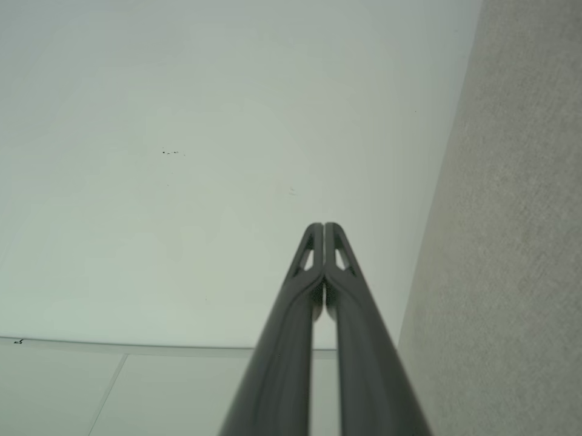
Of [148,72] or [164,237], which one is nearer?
[148,72]

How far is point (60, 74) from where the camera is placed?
0.522 m

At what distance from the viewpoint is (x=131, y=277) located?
73.6 centimetres

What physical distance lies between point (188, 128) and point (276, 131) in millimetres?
158

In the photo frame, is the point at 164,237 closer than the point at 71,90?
No

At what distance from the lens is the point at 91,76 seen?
20.48 inches

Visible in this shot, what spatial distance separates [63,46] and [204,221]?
1.241ft

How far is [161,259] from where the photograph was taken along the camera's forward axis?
2.301 ft

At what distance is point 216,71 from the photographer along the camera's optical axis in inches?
19.94

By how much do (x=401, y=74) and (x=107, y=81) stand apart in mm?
500

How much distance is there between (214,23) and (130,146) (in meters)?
0.270

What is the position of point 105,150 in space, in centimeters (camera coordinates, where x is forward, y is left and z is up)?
(58.3, 34.8, 12.8)

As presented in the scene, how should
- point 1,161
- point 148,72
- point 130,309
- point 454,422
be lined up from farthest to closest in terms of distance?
point 130,309
point 1,161
point 148,72
point 454,422

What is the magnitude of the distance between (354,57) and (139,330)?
33.53 inches

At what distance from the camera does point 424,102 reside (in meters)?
0.482

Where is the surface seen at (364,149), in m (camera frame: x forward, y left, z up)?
(0.542, -0.138, 0.129)

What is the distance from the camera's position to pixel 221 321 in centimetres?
80.0

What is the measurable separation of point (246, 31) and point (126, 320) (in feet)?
2.488

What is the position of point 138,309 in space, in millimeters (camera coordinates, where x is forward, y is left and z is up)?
(792, 390, -236)

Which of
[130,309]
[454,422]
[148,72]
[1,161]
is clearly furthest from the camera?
[130,309]

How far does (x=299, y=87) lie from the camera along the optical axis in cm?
50.4

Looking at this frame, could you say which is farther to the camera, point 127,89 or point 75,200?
point 75,200

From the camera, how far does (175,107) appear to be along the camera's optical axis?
536 millimetres
